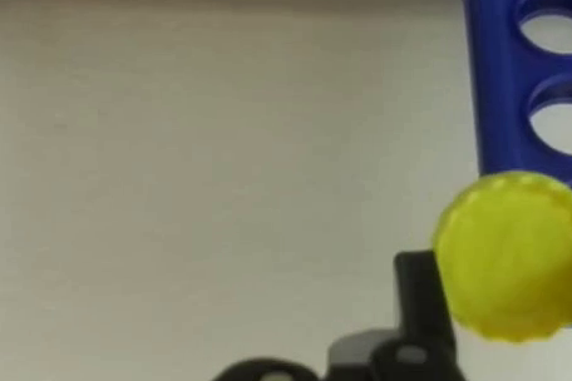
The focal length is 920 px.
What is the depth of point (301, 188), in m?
0.458
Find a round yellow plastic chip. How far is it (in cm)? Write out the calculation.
Pixel: (517, 243)
Opposite edges: (498, 174), (542, 337)
Size in pixels = sqrt((542 - 498)^2 + (337 - 174)^2) = 169 px
True size: about 3.2 cm
Depth = focal length * true size / size in pixels = 920 * 3.2 / 169 = 17.4 cm
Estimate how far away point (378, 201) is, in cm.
45.8
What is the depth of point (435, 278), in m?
0.151
